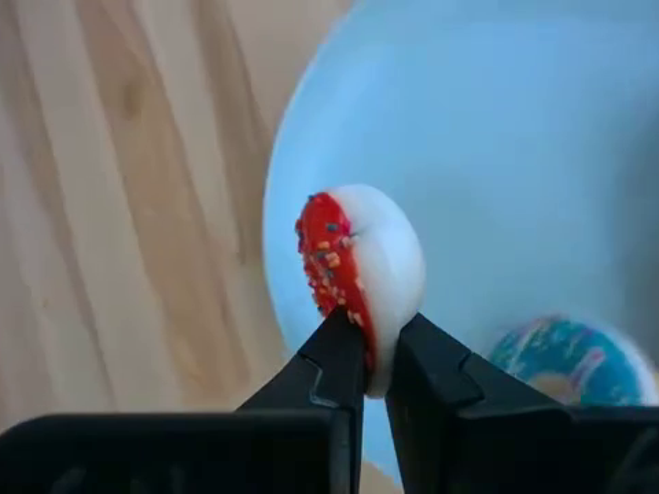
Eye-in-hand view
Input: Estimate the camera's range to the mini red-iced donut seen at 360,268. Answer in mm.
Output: About 88 mm.
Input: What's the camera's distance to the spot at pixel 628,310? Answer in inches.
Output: About 5.0 in.
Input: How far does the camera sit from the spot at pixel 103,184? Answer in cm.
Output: About 22.7 cm.
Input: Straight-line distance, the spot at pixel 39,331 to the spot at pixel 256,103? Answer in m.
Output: About 0.180 m.
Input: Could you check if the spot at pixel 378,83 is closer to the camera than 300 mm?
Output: Yep.
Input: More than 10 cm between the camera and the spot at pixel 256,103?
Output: Yep.
